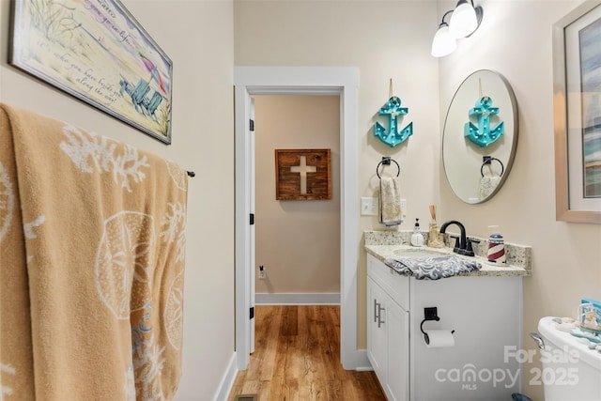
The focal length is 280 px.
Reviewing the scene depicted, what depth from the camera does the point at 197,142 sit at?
50.3 inches

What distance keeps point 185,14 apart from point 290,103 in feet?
6.58

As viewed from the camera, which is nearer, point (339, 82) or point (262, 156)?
point (339, 82)

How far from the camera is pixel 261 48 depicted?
1.94 meters

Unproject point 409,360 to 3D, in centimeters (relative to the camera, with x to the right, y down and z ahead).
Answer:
(48, 70, 122)

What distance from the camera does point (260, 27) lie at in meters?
1.94

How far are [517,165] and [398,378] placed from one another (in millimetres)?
1147

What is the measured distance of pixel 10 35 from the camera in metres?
0.45

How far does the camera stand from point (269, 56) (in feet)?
6.37

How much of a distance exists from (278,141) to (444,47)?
6.01 ft

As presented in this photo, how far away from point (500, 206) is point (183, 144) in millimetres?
1531

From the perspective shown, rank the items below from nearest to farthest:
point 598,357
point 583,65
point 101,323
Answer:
point 101,323 < point 598,357 < point 583,65

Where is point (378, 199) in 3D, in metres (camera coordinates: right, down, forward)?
(0.55, -0.01, 1.92)

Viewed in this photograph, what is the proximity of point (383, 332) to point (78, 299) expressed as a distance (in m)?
1.50

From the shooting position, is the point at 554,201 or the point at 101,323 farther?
the point at 554,201

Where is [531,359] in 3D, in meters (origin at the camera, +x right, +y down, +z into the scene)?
(1.00, 0.69, 1.20)

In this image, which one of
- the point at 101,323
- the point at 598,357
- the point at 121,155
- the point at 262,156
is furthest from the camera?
the point at 262,156

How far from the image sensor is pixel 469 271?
1.21 m

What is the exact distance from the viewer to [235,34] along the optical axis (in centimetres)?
193

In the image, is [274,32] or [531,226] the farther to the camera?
[274,32]

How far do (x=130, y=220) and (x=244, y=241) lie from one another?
138 centimetres

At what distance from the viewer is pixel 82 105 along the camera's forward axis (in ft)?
1.99

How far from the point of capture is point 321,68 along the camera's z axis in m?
1.92
